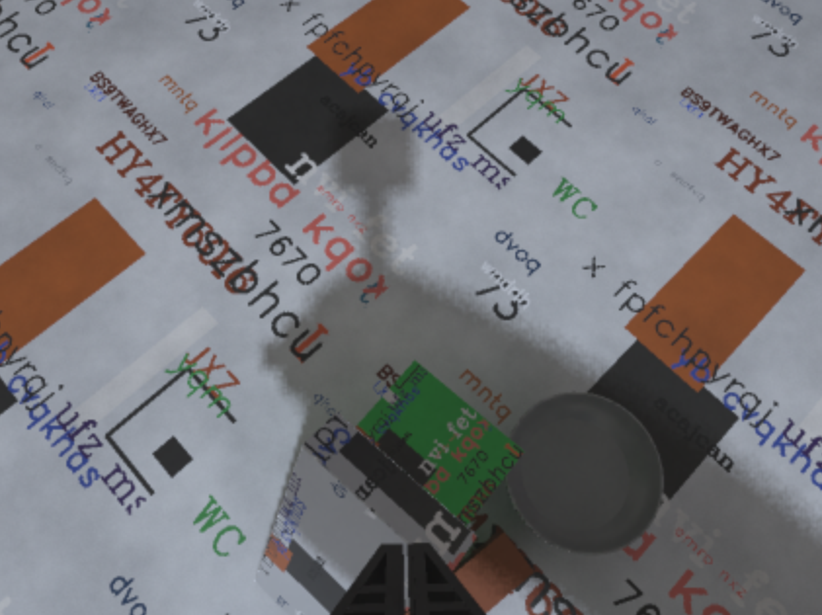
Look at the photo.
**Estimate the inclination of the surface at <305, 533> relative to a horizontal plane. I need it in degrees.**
67

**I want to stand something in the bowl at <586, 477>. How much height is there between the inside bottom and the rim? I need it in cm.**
1.6

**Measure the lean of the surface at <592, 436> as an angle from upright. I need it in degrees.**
89

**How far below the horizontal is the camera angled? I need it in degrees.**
70

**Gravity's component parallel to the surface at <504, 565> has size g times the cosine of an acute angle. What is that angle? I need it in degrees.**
90

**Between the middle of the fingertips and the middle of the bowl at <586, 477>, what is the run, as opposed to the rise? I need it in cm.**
10.8

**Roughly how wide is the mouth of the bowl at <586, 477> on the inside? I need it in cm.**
8.3

